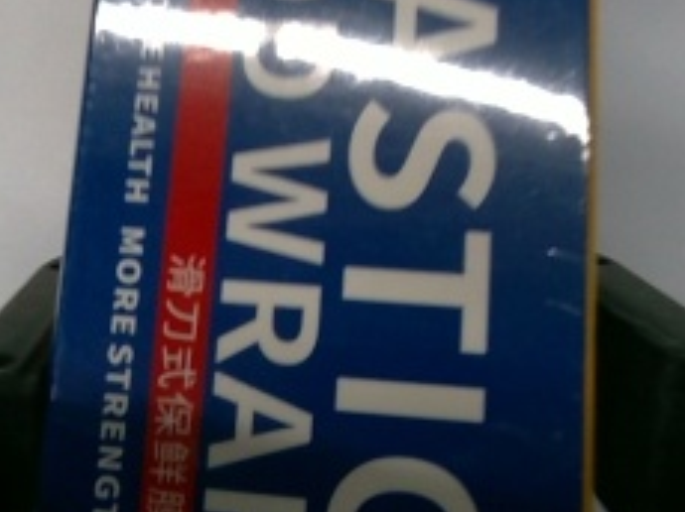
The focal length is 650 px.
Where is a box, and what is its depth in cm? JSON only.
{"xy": [317, 430], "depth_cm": 5.5}
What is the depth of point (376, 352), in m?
0.055
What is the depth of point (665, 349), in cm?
6.3
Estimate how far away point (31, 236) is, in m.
0.125
